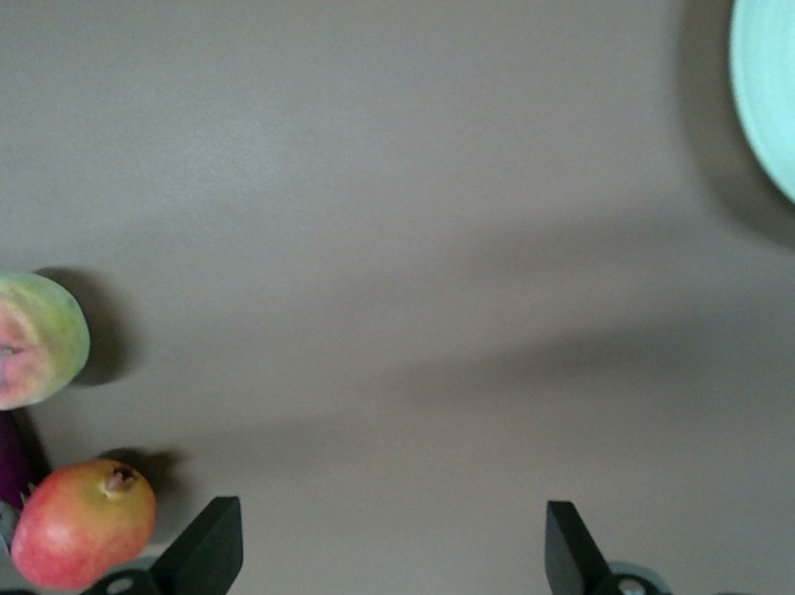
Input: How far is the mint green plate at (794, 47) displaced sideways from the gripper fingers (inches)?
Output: right by 8.0 in
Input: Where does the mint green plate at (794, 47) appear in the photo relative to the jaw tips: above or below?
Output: above
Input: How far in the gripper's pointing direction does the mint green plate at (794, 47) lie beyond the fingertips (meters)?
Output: 0.128 m
